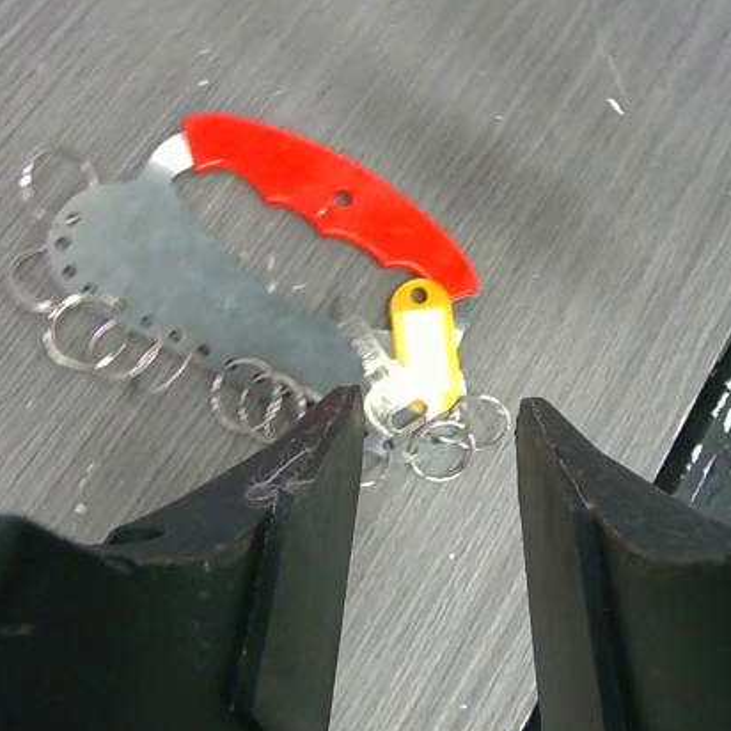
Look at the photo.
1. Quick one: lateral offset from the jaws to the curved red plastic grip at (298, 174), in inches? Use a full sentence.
The side-to-side move that centers the gripper on the curved red plastic grip at (298, 174) is 2.0 in left.
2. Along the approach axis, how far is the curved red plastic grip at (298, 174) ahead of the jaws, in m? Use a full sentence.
For the fingertips to be even with the curved red plastic grip at (298, 174), the arm must advance 0.115 m.
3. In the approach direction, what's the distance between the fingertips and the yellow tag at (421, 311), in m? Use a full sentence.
Moving straight along its axis, the tool tip reaches the level of the yellow tag at (421, 311) after 0.081 m.
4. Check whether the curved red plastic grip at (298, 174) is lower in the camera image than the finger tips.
No.
